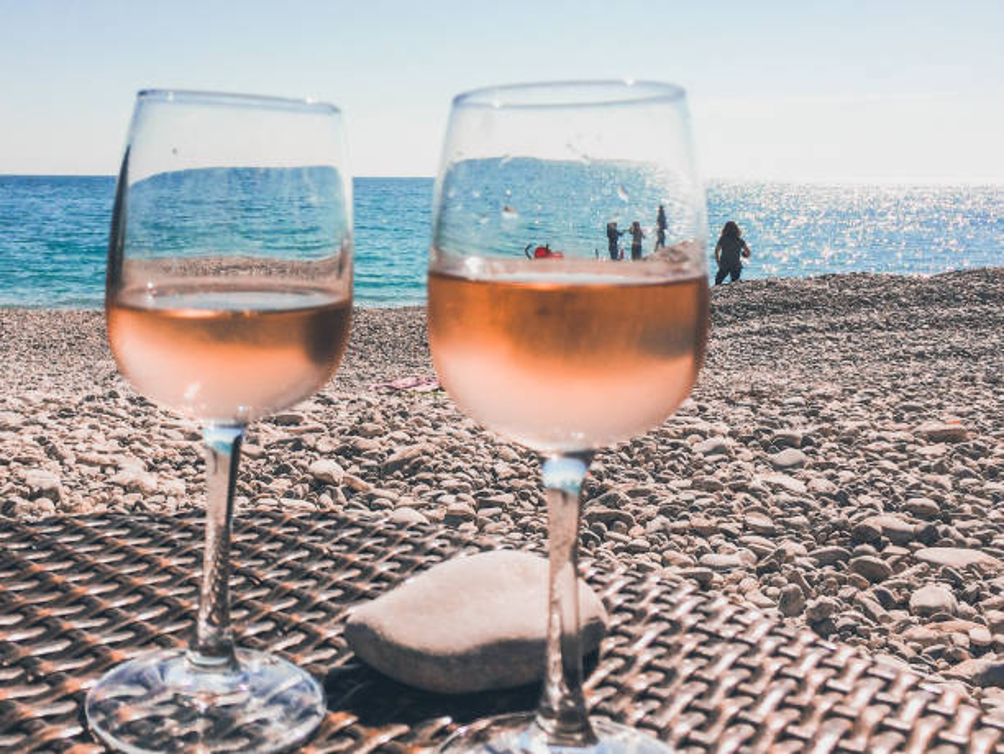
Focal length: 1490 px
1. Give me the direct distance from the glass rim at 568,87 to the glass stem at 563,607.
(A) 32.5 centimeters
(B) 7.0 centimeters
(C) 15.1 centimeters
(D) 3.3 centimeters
(C) 15.1 centimeters
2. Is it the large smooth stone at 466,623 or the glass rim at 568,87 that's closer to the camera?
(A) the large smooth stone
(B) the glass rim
(B) the glass rim
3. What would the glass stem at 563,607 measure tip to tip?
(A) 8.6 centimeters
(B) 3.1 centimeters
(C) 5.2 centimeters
(A) 8.6 centimeters
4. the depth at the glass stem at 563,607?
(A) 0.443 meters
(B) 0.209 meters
(A) 0.443 meters
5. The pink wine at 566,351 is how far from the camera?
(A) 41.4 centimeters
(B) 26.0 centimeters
(A) 41.4 centimeters
